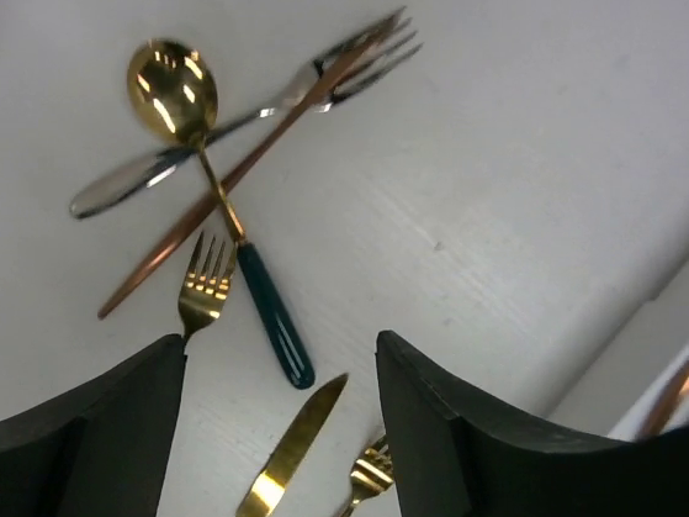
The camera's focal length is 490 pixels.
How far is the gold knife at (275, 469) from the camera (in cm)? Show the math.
Physical size ≈ 1.7 cm
Opposite edges: (265, 463), (291, 478)
Size in the image = √((291 - 265)² + (478 - 463)²) = 30 px
Distance = focal length · physical size / size in the image = 490 · 1.7 / 30 = 27.8 cm
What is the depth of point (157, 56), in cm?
21.5
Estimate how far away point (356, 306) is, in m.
0.261
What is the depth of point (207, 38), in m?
0.241
